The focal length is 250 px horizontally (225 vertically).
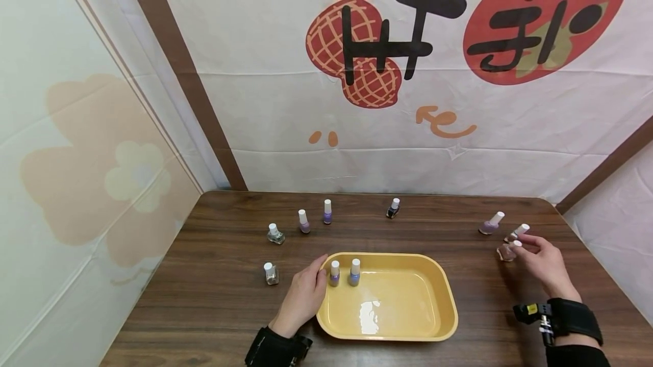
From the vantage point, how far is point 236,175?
2.218 ft

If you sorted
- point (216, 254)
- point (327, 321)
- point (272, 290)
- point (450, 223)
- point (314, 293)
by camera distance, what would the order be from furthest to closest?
point (450, 223)
point (216, 254)
point (272, 290)
point (327, 321)
point (314, 293)

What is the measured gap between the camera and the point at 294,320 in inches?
14.63

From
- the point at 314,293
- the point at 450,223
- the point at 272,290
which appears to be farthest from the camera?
the point at 450,223

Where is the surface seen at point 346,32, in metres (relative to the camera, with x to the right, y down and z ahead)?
(0.014, -0.278, 0.408)

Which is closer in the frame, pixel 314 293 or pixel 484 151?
pixel 314 293

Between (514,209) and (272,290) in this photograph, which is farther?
(514,209)

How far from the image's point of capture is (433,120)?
54.6 cm

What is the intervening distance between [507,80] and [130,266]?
840 mm

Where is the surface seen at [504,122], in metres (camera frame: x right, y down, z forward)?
(0.374, -0.150, 0.552)

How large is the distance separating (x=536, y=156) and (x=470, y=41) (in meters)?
0.383

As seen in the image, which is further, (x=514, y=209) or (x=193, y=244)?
(x=514, y=209)

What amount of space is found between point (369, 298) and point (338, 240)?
0.524 ft

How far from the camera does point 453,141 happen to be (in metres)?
0.594

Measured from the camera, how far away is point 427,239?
607 mm

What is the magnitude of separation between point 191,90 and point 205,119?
68mm

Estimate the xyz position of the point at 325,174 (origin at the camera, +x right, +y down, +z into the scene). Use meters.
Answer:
(-0.035, -0.025, 0.664)

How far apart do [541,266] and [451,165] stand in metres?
0.308

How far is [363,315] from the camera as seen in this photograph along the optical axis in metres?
0.473

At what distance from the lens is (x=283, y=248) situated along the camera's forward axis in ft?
1.902

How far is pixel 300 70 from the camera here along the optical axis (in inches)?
17.68

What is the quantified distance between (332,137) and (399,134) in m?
0.157

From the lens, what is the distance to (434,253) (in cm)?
57.7
